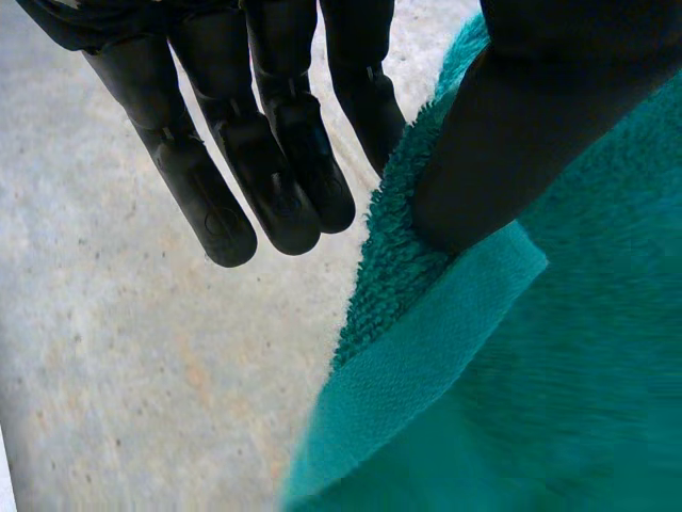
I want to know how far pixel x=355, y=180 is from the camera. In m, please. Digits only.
0.653

